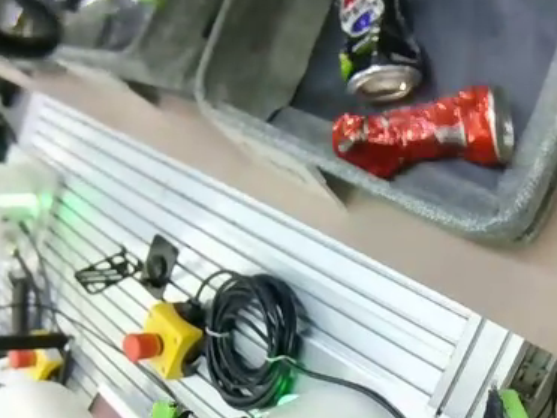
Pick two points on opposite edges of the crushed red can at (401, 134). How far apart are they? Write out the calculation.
True span ≈ 12.8 cm
Opposite edges: (333, 142), (513, 123)
Span in the image = √((513 - 333)² + (142 - 123)²) = 181 px
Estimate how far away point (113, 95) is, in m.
0.624
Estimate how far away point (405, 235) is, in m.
0.418
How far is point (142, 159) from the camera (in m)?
0.802
